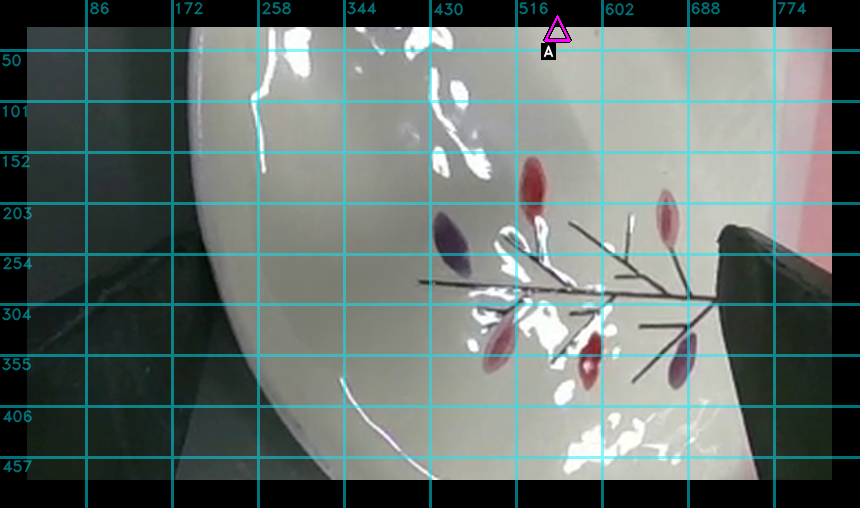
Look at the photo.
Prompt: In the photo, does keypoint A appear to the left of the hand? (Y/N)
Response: N.

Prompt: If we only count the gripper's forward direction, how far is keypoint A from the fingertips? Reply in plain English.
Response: Measured along the approach axis, the fingertips are short of keypoint A by 4.5 centimeters.

